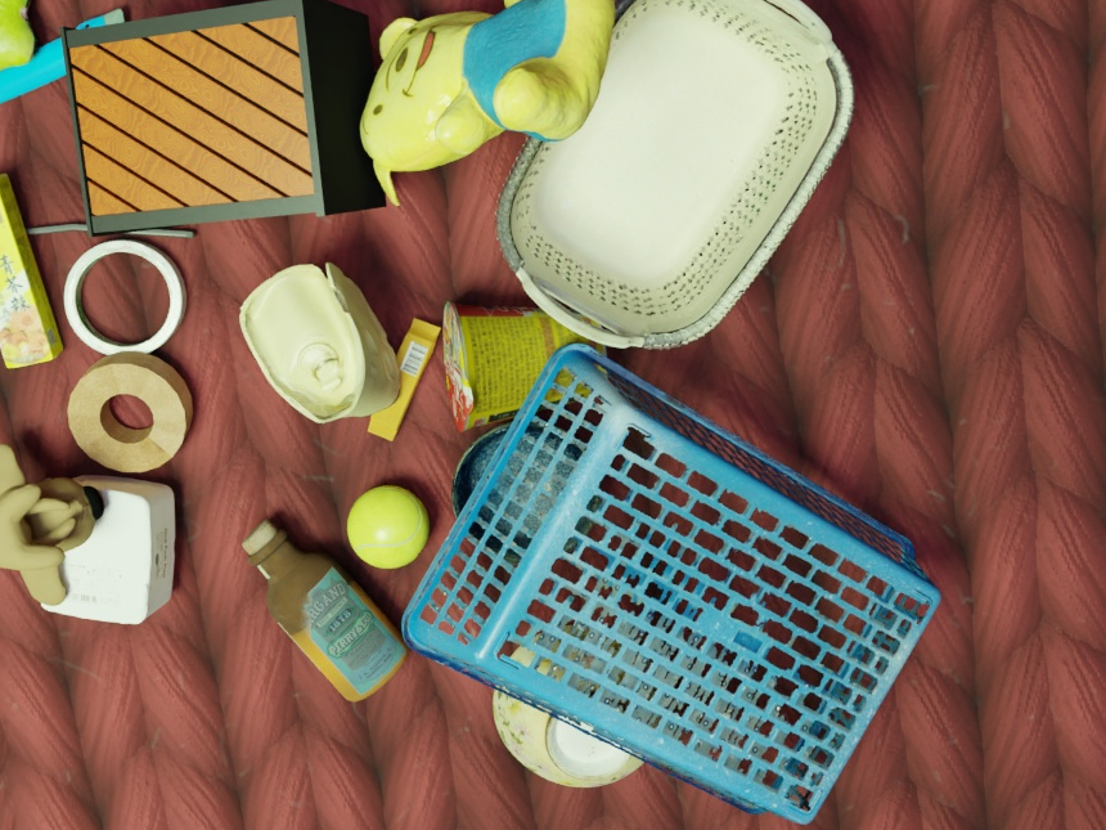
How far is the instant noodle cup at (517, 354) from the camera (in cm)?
90.2
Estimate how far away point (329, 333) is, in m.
0.843
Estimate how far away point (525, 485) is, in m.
0.898
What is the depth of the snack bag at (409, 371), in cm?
93.9
